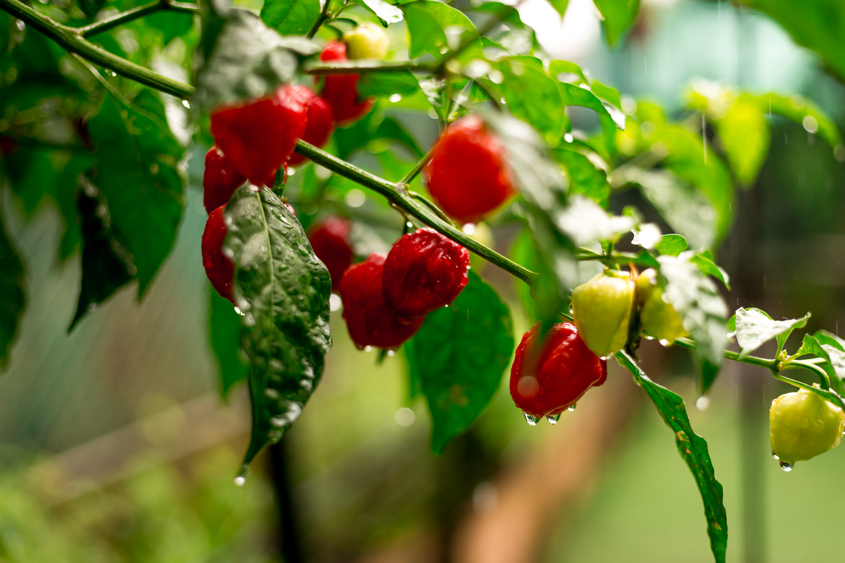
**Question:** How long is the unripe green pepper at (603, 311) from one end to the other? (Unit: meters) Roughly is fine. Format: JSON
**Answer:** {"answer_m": 0.03}

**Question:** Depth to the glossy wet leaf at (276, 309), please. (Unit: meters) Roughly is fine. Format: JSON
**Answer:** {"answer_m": 0.25}

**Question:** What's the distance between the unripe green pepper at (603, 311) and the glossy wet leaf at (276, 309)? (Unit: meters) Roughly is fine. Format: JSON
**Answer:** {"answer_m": 0.12}

